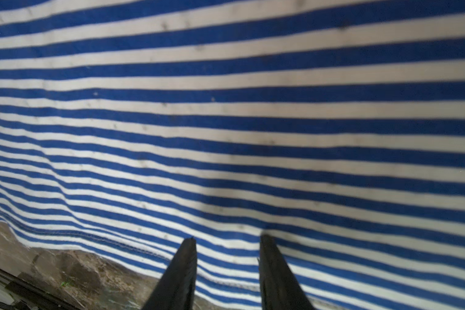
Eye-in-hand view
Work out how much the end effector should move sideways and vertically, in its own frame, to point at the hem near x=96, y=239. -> Left: 3.8 in, then down: 1.8 in.
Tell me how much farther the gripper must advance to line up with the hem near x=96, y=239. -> 1.5 in.
